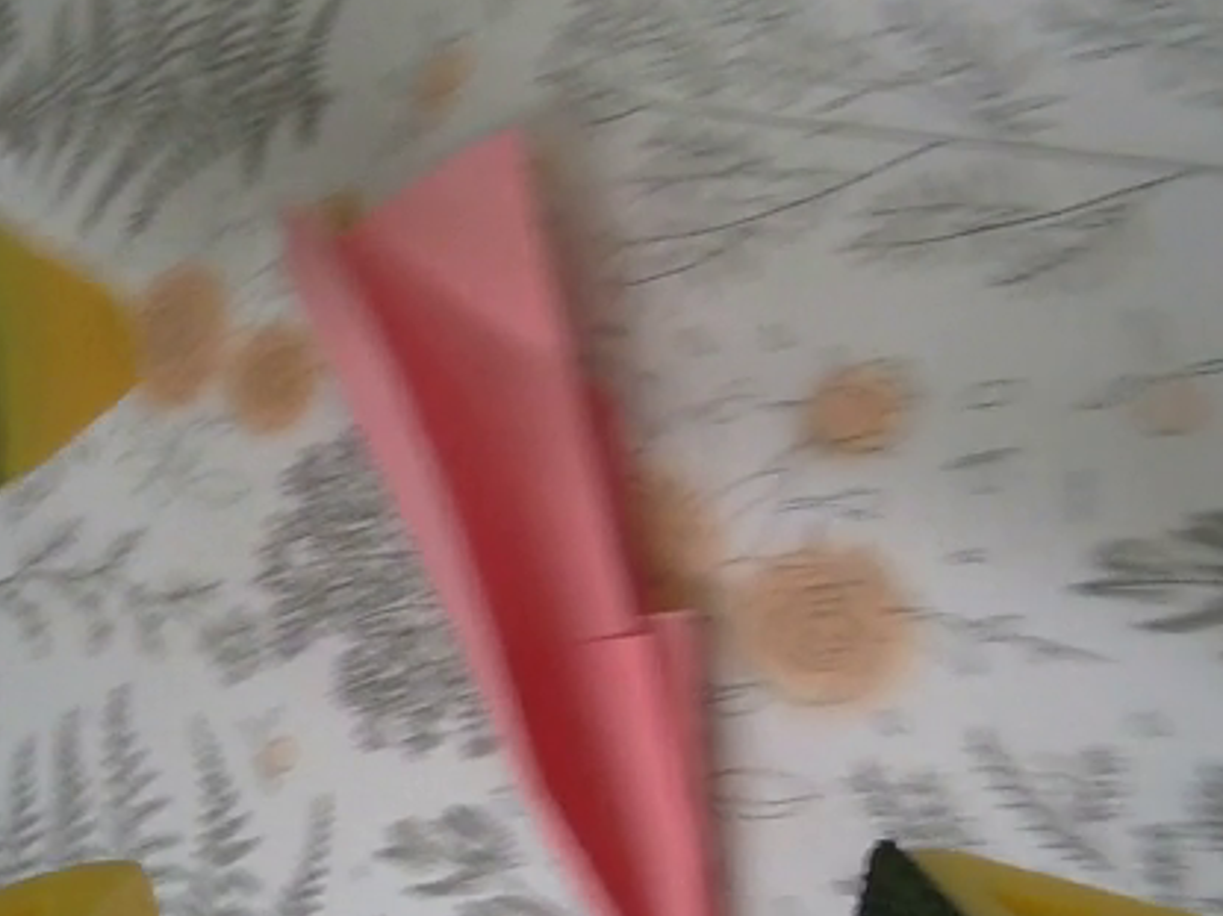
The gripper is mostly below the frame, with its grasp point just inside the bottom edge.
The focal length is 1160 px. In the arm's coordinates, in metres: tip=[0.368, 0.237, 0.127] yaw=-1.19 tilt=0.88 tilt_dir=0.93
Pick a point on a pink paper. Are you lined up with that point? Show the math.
Pink paper: pixel (431, 301)
Spot straight below the gripper: (885, 849)
Offset right in the picture ≈ -0.078 m
Offset up in the picture ≈ 0.110 m
Picture right, in the arm's axes = (cos(yaw), sin(yaw)) = (cos(-1.19), sin(-1.19)) = (0.372, -0.928)
Picture up, in the arm's axes = (-sin(yaw), cos(yaw)) = (0.928, 0.372)
Move = offset right * picture right + offset up * picture up = -0.078 * (0.372, -0.928) + 0.110 * (0.928, 0.372) = (0.073, 0.113) m
Target = tip + move = (0.368, 0.237) + (0.073, 0.113) = (0.441, 0.350) m
Length of the move = sqrt(0.073^2 + 0.113^2) = 0.135 m
Lined up (within 0.02 m)? 0.135 >= 0.02, so no
